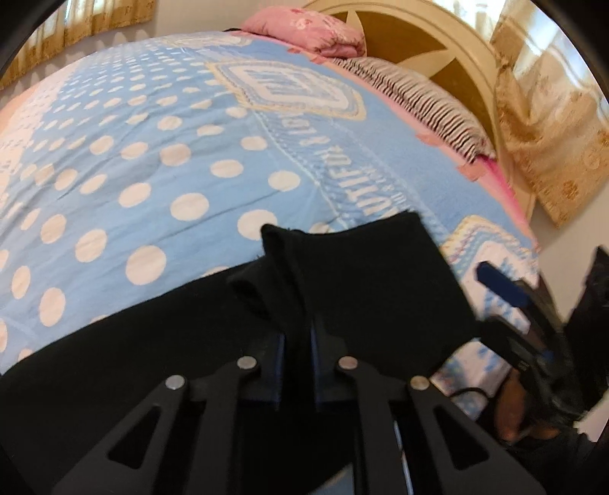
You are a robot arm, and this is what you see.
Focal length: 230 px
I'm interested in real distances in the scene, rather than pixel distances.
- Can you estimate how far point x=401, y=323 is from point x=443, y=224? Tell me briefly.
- Best guess: 15.5cm.
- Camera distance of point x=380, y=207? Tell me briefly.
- I'd estimate 22.5cm.
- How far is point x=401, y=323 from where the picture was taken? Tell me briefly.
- Its depth is about 15.8cm.
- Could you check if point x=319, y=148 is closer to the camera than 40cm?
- yes
